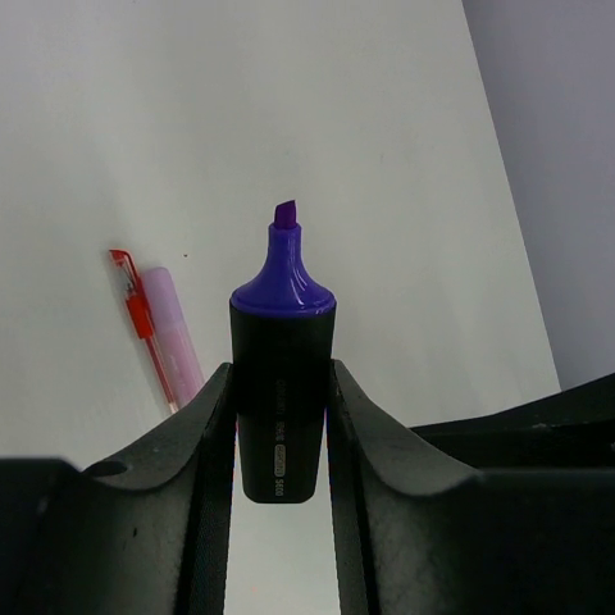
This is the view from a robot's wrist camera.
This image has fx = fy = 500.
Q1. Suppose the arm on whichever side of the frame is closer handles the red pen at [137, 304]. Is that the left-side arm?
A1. Yes

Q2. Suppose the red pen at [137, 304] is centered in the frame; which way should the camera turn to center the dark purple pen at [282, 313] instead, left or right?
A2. Right

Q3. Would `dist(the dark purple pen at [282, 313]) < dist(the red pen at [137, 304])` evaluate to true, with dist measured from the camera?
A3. Yes

